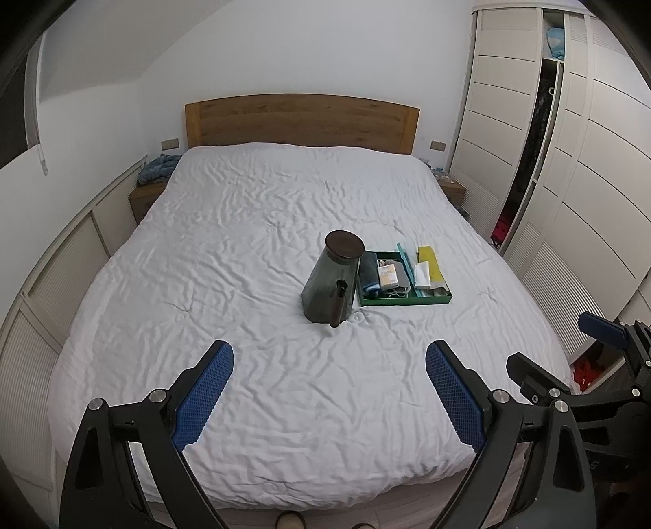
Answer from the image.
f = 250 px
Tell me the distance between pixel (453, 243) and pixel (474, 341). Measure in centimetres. 48
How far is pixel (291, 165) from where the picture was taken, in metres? 1.33
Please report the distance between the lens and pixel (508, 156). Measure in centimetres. 129
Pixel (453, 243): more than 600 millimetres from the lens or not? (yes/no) Yes
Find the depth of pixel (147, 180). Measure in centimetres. 140
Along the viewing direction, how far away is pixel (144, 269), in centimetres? 67
